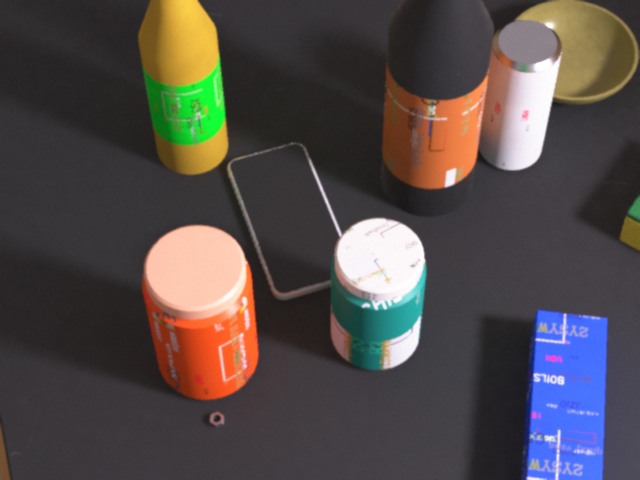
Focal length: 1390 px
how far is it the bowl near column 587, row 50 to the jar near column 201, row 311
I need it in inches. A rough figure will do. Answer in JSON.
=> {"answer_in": 19}
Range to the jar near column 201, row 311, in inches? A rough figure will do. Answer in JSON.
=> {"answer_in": 37}
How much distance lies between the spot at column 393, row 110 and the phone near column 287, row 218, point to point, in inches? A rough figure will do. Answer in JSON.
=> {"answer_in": 5}
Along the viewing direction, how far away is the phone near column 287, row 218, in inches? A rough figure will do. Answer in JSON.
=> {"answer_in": 45}
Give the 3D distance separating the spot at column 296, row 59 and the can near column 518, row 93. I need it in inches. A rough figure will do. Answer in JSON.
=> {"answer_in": 9}
